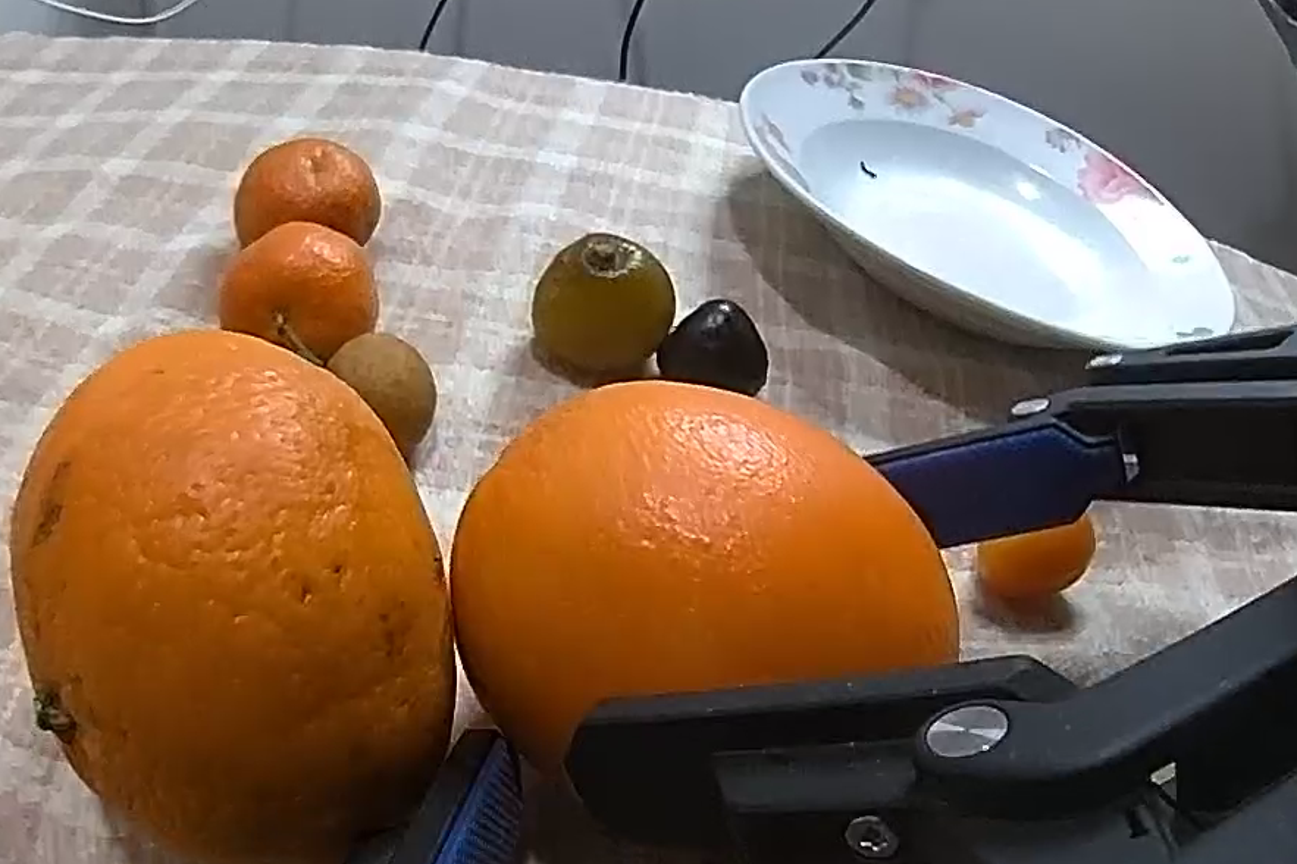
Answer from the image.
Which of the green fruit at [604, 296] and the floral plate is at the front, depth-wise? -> the green fruit
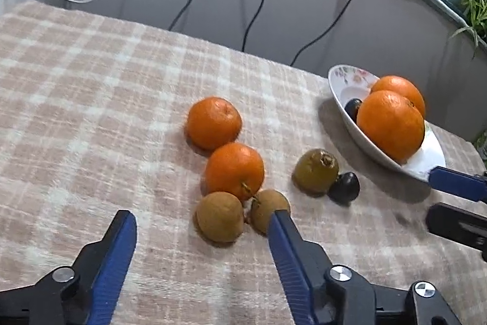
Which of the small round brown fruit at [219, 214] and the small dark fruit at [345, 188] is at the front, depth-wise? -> the small round brown fruit
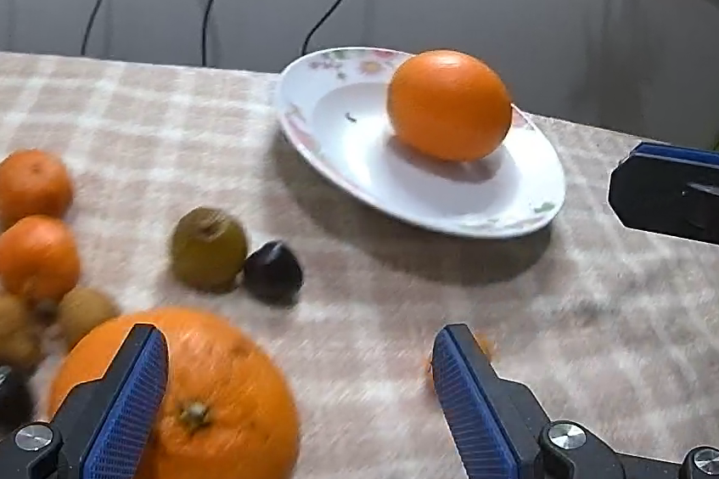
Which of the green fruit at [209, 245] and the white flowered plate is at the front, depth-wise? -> the green fruit
